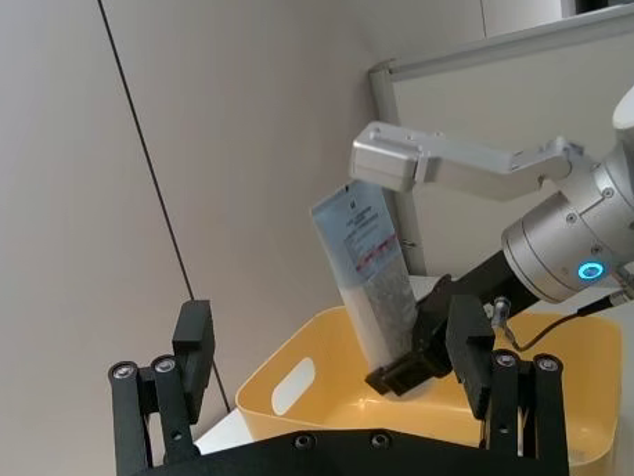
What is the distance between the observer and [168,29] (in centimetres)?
57.1

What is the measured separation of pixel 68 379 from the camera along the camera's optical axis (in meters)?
0.519

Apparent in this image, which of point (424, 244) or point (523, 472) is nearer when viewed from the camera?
point (523, 472)

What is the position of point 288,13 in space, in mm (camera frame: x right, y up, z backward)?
(-37, 294, -717)

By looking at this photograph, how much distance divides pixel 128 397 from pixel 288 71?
0.635 m

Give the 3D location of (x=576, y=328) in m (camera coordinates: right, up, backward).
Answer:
(0.223, -0.078, -0.465)

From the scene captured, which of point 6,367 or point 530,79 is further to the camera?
point 530,79

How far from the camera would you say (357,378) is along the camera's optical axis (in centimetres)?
59.2

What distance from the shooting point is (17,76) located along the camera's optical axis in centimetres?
45.7

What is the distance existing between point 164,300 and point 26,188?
7.75 inches

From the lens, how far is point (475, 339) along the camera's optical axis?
6.28 inches

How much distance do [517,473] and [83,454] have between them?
0.526 m

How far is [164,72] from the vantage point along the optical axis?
57.1cm

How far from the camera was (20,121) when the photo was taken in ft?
1.515

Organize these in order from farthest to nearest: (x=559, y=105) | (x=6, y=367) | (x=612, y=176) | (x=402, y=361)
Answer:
(x=559, y=105) > (x=6, y=367) > (x=402, y=361) > (x=612, y=176)

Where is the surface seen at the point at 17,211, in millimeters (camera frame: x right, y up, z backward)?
(-259, 23, -466)

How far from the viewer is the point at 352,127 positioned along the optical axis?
85.0 centimetres

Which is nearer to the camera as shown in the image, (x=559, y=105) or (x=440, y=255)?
(x=559, y=105)

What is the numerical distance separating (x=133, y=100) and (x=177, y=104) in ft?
0.178

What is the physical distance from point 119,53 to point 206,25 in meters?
0.122

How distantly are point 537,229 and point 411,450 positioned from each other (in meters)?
0.237

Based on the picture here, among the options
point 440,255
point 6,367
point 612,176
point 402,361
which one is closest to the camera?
point 612,176

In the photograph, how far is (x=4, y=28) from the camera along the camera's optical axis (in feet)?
1.467
